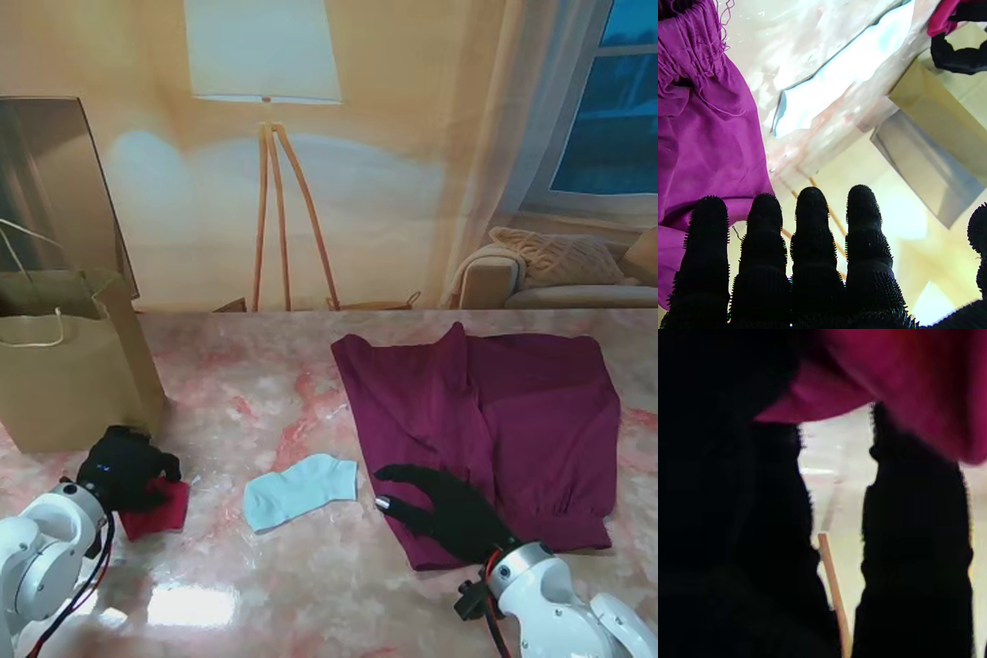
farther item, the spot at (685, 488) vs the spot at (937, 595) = The spot at (937, 595).
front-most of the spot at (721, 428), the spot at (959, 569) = The spot at (721, 428).
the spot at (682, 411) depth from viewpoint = 74 millimetres.
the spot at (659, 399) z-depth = 73 millimetres.
